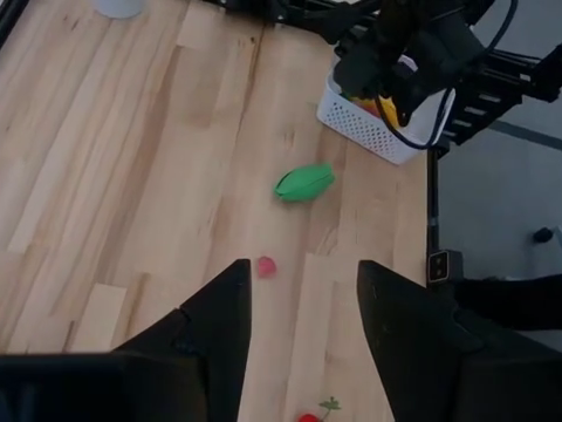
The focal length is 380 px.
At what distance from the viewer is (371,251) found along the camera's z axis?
0.588m

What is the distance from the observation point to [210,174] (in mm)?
575

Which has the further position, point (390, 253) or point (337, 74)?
point (390, 253)

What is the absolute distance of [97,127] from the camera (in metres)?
0.565

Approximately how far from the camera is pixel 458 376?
2.38 inches

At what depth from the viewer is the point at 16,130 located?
535 mm

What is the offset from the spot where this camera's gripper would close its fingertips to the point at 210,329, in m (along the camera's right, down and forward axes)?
(-0.019, 0.001, -0.044)

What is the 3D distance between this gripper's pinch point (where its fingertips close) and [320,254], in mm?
463

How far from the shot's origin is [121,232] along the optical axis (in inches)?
20.26

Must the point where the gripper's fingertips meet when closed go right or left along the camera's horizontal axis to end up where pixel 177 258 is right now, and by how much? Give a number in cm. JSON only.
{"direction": "left", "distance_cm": 15.0}

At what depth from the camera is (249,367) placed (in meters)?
0.490

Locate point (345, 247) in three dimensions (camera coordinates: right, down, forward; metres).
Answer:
(0.099, 0.056, 0.580)

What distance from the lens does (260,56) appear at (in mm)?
683

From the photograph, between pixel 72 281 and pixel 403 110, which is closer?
pixel 72 281

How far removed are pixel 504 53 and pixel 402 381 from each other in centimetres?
91.5

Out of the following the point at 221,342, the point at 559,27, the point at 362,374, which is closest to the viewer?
the point at 221,342

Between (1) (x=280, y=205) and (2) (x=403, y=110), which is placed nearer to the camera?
(2) (x=403, y=110)

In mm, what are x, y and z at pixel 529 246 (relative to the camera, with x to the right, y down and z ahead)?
(1072, 154, 1648)

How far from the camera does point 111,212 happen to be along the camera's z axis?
522 millimetres

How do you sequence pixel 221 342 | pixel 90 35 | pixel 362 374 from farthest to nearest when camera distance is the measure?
pixel 90 35
pixel 362 374
pixel 221 342

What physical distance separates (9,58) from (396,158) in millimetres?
636

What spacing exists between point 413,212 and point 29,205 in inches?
22.58

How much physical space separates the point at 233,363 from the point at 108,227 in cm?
49.0

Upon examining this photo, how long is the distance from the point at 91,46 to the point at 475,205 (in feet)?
5.185

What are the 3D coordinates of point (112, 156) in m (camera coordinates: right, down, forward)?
(-0.248, -0.080, 0.552)

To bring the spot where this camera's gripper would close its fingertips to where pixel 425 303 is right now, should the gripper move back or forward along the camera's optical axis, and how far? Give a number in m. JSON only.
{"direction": "back", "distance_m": 0.033}

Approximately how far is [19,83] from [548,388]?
0.707 metres
